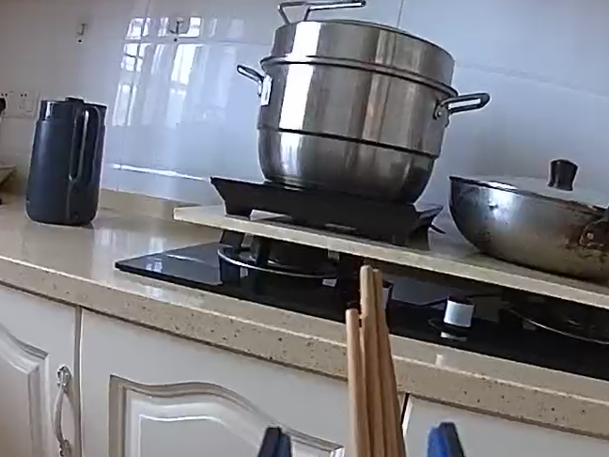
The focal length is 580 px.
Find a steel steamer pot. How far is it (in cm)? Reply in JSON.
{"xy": [358, 100], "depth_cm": 69.7}
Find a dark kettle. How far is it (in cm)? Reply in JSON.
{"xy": [70, 125], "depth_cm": 85.2}
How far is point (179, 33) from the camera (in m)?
1.078
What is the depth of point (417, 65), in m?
0.711
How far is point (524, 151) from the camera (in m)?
0.965
